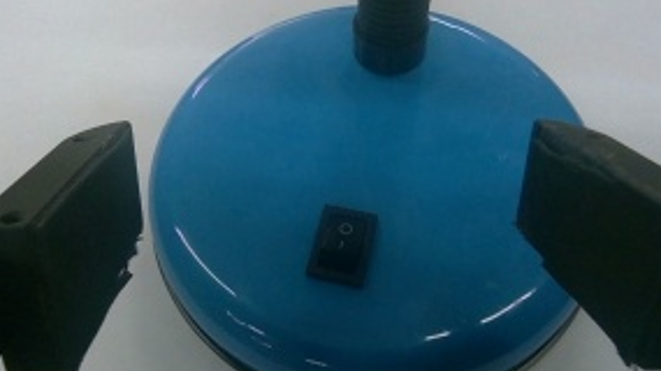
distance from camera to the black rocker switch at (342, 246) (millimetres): 134
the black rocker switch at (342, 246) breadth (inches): 0.6
